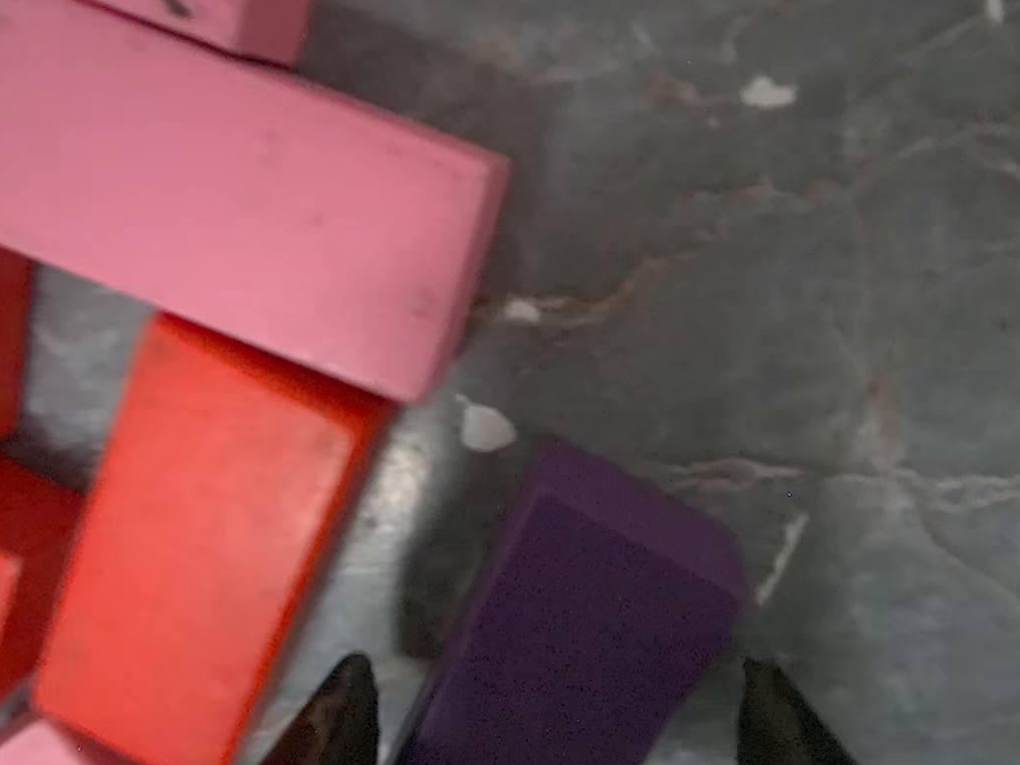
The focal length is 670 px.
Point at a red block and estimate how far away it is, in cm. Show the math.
Location: (203, 558)
Opposite edges: (87, 501), (308, 603)
Span in pixels = √((308 − 87)² + (603 − 501)²) = 243 px
Actual span ≈ 3.1 cm
Depth = focal length × actual span ÷ span in pixels = 670 × 3.1 ÷ 243 = 8.5 cm
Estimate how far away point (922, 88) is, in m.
0.081
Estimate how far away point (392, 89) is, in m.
0.086
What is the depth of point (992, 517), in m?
0.091
